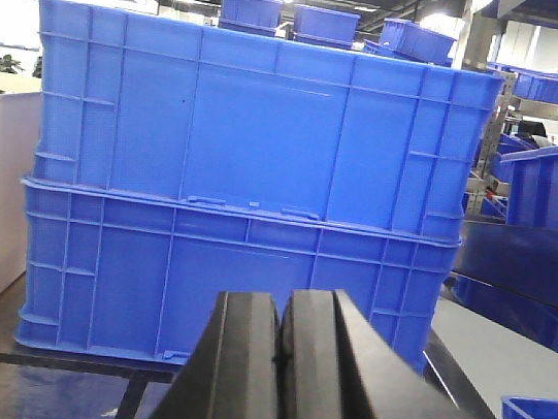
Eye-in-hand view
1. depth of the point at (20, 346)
496 millimeters.
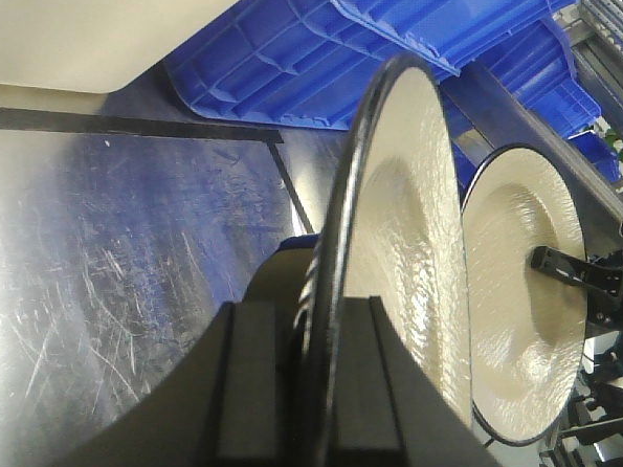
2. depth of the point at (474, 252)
362 millimeters.
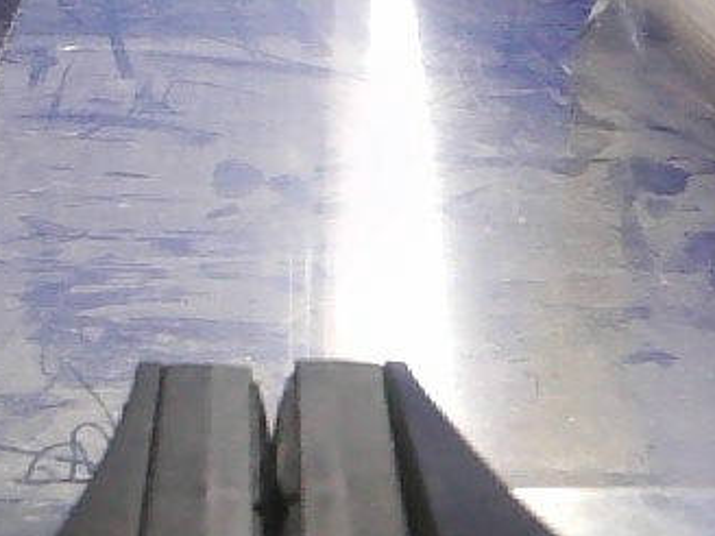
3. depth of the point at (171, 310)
252 millimeters.
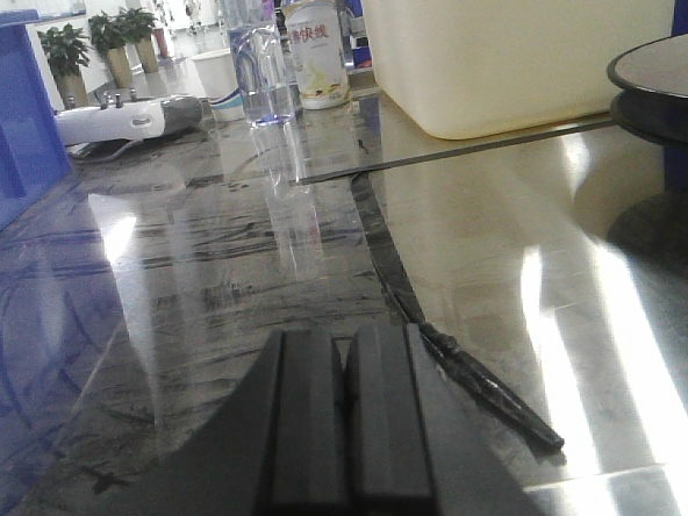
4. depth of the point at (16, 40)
534 millimeters.
